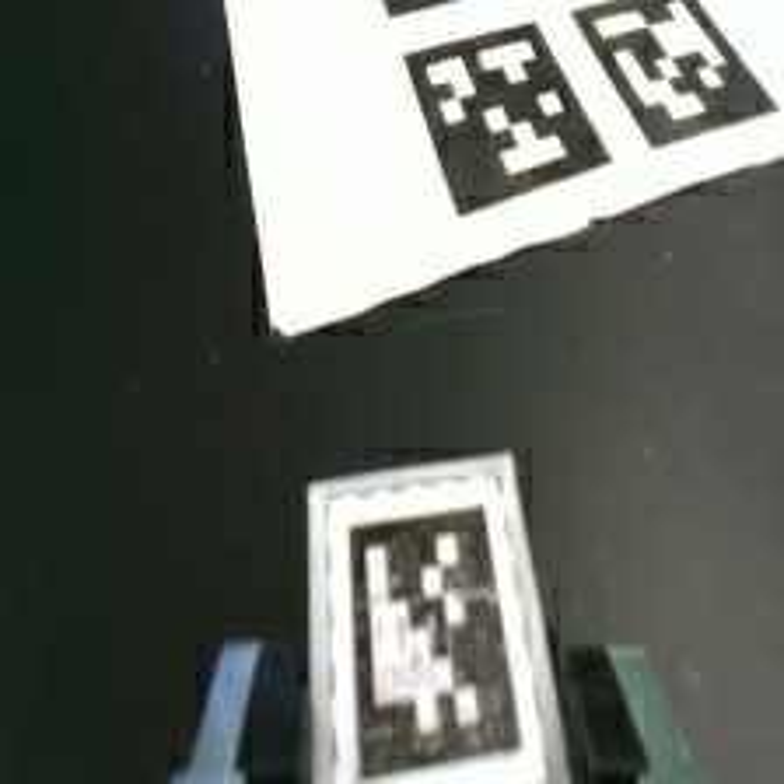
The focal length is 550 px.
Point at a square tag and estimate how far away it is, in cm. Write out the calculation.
Location: (505, 120)
Endpoints: (431, 136), (570, 88)
Apparent size = sqrt((570 - 431)^2 + (136 - 88)^2) = 147 px
Actual size: about 4.6 cm
Distance = focal length * actual size / apparent size = 550 * 4.6 / 147 = 17.2 cm
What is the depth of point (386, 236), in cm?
14.4
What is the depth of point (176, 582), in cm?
10.6
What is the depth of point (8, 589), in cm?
10.4
